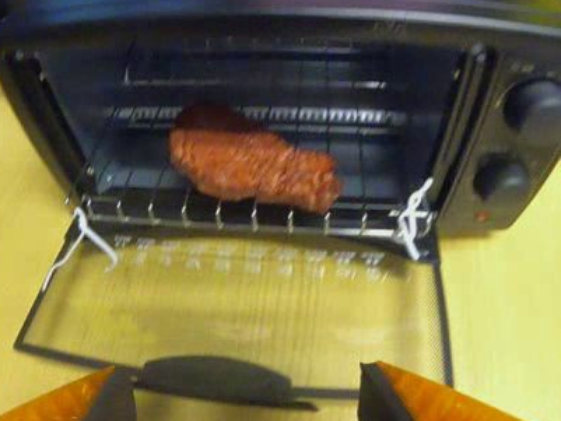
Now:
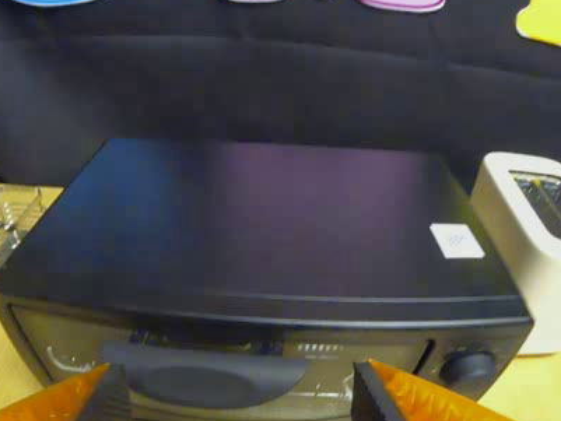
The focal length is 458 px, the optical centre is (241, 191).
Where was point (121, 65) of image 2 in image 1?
out of view
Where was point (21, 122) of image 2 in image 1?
out of view
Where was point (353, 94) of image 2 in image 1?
out of view
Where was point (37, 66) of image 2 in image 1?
out of view
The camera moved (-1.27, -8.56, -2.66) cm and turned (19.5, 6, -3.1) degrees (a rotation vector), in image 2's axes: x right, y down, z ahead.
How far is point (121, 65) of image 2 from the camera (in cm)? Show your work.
Same point in image 1: out of view, so can't triangulate
Estimated depth: about 76.2 cm
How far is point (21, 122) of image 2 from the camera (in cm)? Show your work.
Same point in image 1: out of view, so can't triangulate
Estimated depth: about 81.0 cm
